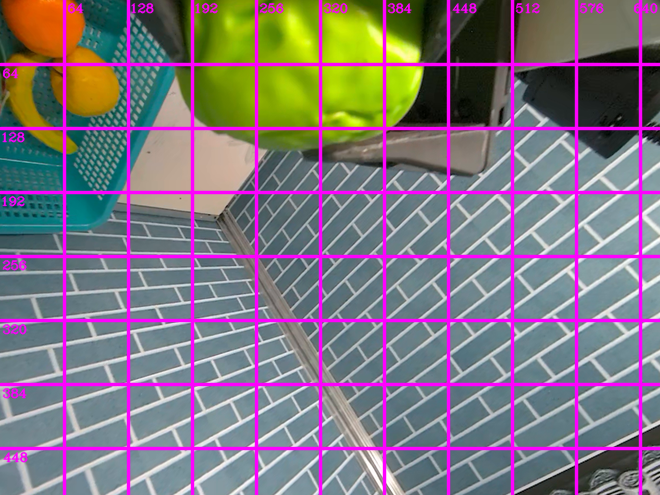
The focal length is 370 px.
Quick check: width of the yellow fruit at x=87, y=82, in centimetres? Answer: ~7.8 cm.
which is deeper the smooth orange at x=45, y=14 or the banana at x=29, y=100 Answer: The banana.
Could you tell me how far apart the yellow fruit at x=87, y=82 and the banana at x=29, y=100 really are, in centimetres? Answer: ~8.3 cm.
